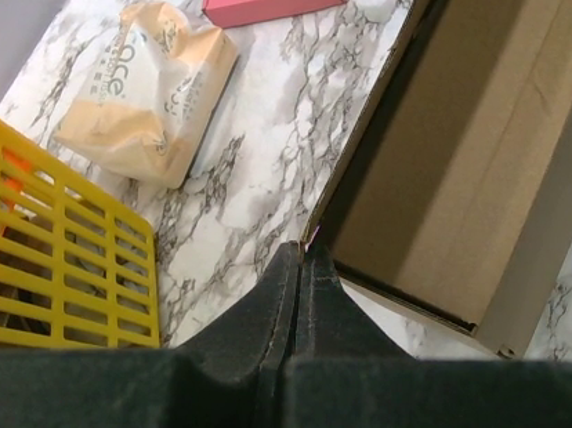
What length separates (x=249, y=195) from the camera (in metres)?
0.426

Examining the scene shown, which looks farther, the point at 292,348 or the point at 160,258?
the point at 160,258

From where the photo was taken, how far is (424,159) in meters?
0.166

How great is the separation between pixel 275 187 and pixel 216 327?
1.080 feet

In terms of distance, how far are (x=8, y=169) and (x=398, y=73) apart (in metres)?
0.237

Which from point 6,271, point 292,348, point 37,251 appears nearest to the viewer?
point 292,348

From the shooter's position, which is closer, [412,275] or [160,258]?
[412,275]

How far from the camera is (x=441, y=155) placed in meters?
0.165

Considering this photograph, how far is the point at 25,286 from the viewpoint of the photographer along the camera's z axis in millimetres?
298

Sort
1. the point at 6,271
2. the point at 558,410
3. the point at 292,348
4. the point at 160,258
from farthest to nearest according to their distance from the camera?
the point at 160,258 → the point at 6,271 → the point at 292,348 → the point at 558,410

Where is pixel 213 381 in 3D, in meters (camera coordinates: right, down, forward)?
(-0.006, 0.013, 0.043)

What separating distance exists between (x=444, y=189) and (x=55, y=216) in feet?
0.841

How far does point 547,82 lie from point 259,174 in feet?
0.936

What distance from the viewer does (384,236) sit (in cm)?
16.4

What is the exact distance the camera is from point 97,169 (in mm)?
512

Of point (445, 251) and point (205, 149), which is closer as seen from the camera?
point (445, 251)

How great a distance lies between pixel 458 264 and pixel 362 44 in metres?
0.303

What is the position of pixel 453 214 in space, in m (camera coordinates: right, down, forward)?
(0.051, 0.000, 0.161)

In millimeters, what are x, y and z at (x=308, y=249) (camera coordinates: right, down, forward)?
(6, 9, 138)

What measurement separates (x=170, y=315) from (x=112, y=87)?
0.181m

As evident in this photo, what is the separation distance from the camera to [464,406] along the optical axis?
0.031 meters

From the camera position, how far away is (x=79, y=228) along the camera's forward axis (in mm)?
354

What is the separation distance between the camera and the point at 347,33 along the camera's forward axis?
0.432 m
